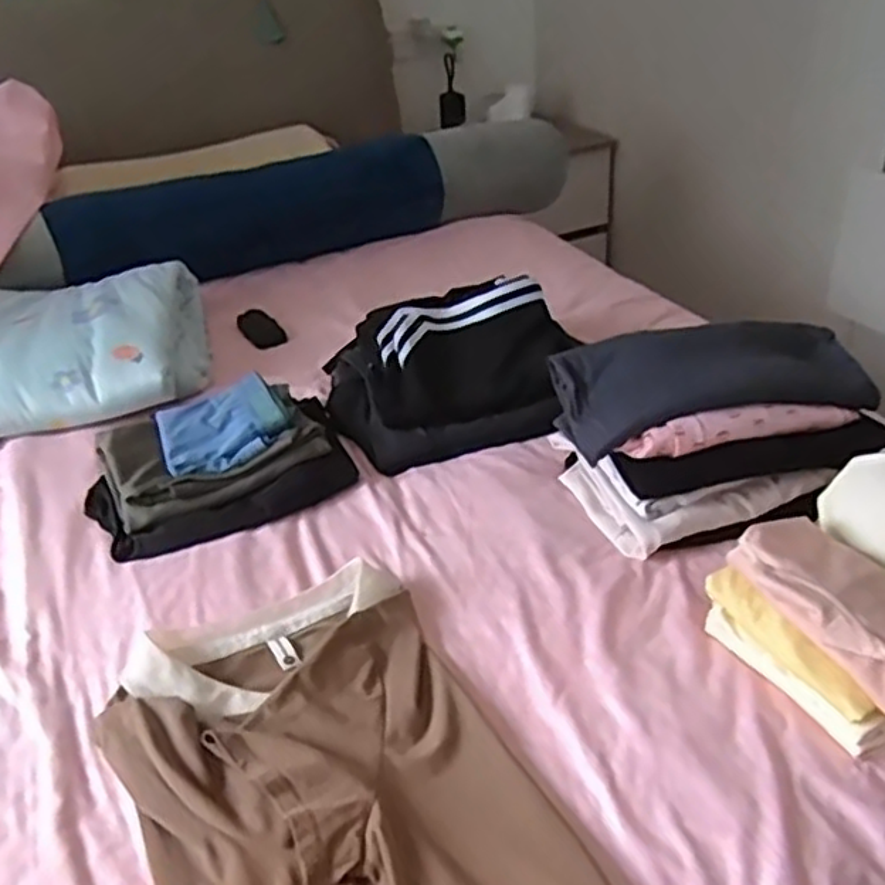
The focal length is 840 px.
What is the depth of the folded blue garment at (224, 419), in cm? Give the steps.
Opposite edges: (162, 453), (291, 401)
Physical size ≈ 16.4 cm
Size in pixels = sqrt((291 - 162)^2 + (453 - 401)^2) = 139 px
Distance = focal length * physical size / size in pixels = 840 * 16.4 / 139 = 99.1 cm
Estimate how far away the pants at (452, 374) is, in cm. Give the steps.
Opposite edges: (326, 409), (579, 342)
Physical size ≈ 33.4 cm
Size in pixels = sqrt((579 - 326)^2 + (409 - 342)^2) = 262 px
Distance = focal length * physical size / size in pixels = 840 * 33.4 / 262 = 107.1 cm
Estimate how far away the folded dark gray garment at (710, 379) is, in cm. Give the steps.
Opposite edges: (557, 427), (863, 368)
Physical size ≈ 32.8 cm
Size in pixels = sqrt((863 - 557)^2 + (427 - 368)^2) = 312 px
Distance = focal length * physical size / size in pixels = 840 * 32.8 / 312 = 88.3 cm
